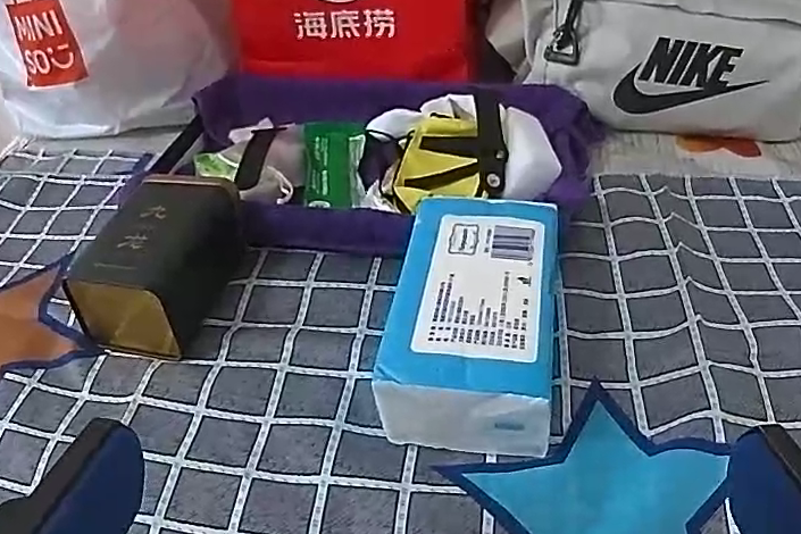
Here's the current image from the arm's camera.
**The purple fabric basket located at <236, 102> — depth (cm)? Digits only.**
66.1

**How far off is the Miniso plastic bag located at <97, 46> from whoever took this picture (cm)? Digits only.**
56.8

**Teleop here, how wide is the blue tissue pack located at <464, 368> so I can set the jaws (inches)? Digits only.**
3.5

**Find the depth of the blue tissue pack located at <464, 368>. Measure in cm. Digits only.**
34.2

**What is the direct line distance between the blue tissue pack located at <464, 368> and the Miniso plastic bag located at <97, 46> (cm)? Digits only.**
45.7

